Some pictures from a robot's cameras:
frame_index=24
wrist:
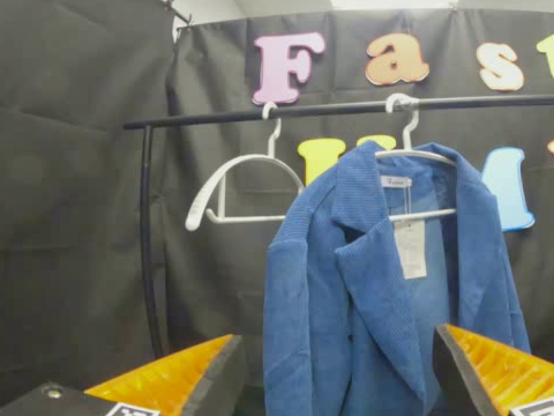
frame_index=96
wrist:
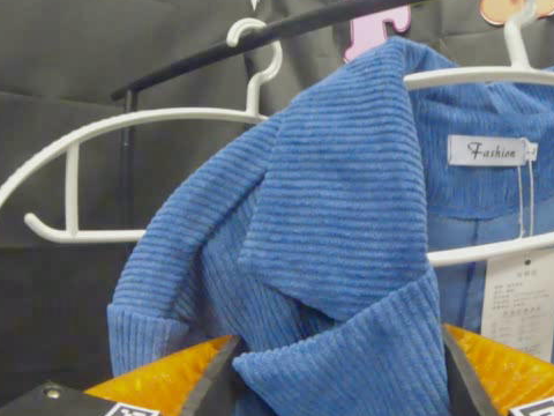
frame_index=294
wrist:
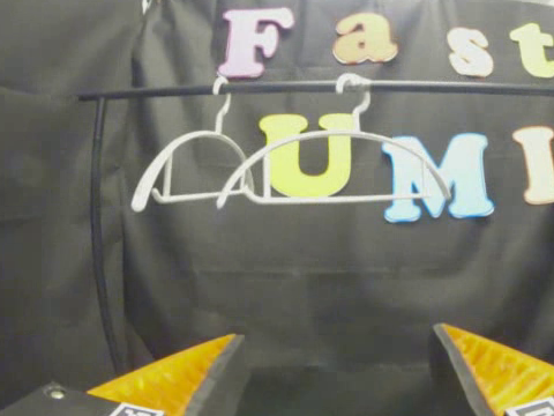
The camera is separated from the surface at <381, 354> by 107 centimeters.
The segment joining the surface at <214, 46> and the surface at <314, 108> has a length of 48 centimeters.
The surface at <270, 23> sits 121 centimeters from the camera.
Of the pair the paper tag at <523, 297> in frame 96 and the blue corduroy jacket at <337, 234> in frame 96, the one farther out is the paper tag.
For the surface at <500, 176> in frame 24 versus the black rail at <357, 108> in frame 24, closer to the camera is the black rail at <357, 108> in frame 24.
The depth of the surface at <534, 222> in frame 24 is 92 centimeters.
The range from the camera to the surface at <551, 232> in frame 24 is 90 centimeters.
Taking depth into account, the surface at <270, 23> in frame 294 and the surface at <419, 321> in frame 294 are 128 centimeters apart.
